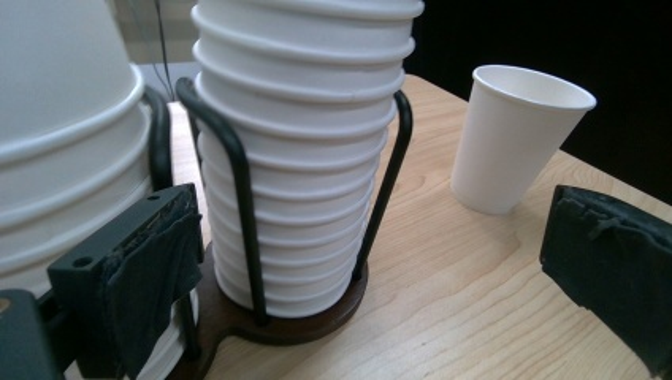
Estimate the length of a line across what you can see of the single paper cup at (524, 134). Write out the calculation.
Real size ≈ 12.2 cm
Opposite edges: (509, 210), (538, 72)
Size in the image = √((538 - 509)² + (210 - 72)²) = 141 px
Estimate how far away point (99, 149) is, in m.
0.09
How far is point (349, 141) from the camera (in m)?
0.13
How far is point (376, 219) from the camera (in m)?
0.19
